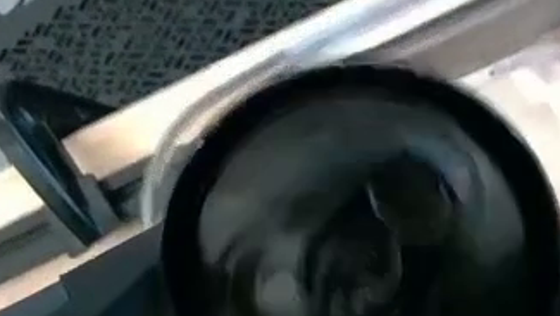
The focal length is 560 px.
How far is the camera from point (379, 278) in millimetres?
75

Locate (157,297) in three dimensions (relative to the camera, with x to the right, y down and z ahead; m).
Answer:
(-0.018, 0.021, 0.084)

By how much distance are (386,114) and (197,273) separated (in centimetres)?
3.5

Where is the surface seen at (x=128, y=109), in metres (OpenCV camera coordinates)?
(-0.066, -0.021, 0.247)

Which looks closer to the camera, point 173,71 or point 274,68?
point 274,68

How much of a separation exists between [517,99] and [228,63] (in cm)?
12.2

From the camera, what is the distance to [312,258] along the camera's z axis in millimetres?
76

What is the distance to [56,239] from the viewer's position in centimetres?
24.4

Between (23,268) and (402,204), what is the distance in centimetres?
22.5

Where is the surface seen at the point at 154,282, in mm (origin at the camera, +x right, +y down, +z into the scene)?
(-18, 18, 83)

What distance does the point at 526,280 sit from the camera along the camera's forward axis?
7.4 cm

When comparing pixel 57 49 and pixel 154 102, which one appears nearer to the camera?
pixel 154 102

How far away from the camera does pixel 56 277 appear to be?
25.4 centimetres

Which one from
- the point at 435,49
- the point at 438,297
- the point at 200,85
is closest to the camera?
the point at 438,297

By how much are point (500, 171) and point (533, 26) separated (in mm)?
166

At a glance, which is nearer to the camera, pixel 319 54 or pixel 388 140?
pixel 388 140

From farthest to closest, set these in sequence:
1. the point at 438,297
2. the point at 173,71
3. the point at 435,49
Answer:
1. the point at 173,71
2. the point at 435,49
3. the point at 438,297

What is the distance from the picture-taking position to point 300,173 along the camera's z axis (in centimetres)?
7.8

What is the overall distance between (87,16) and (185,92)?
1.192ft

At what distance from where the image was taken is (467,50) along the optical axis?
0.218 metres

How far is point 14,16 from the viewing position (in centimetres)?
56.8

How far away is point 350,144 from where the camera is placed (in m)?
0.077
